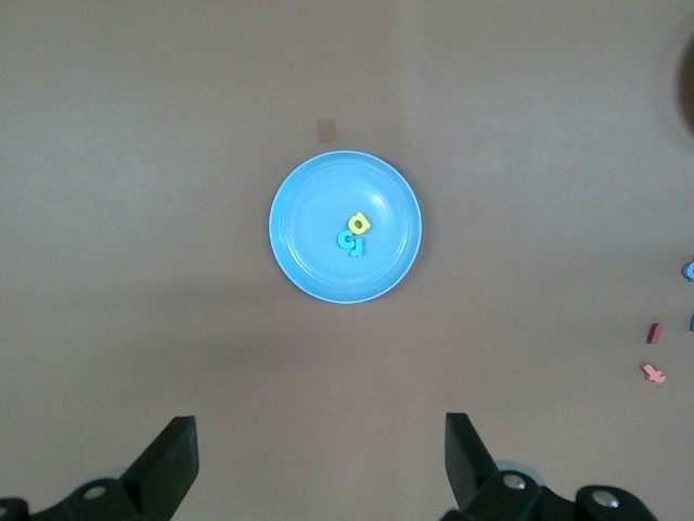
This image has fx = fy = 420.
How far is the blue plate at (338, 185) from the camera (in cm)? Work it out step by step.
Physical size ~ 19.7 cm
Edge pixels: (291, 173), (399, 280)
Size in pixels = sqrt((399 - 291)**2 + (280 - 173)**2) = 152 px
Distance = focal length * physical size / size in pixels = 420 * 19.7 / 152 = 54.4 cm
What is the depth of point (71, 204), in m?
0.58
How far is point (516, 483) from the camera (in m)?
0.10
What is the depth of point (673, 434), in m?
0.59
